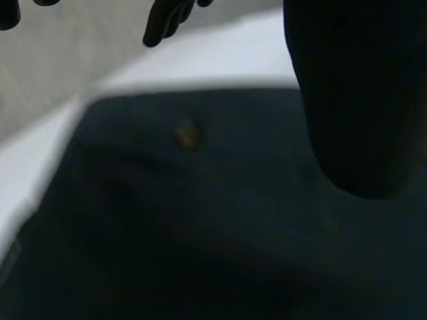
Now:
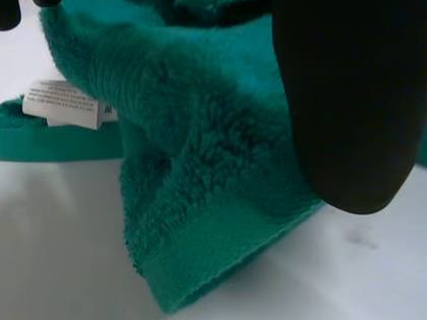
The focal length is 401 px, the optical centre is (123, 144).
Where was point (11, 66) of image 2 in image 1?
out of view
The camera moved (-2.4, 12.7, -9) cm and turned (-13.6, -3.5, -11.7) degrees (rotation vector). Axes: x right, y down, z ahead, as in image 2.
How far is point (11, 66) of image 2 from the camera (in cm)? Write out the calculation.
Match in image 1: out of view, so can't triangulate
Estimated depth ≈ 38.7 cm
